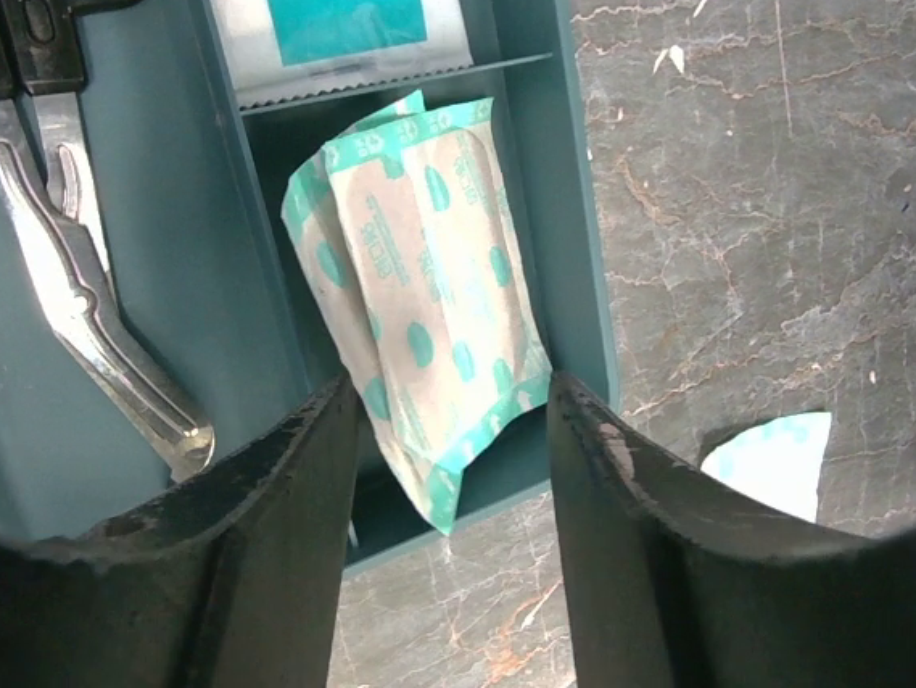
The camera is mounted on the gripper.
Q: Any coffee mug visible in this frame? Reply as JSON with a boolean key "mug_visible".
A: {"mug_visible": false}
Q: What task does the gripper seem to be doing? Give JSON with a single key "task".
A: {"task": "picking or placing wrapped packets in a tray compartment"}
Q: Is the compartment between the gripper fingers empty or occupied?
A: occupied
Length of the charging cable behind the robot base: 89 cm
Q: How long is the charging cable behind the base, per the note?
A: 89 cm
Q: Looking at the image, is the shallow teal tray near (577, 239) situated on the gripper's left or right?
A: Pretty sure it's right.
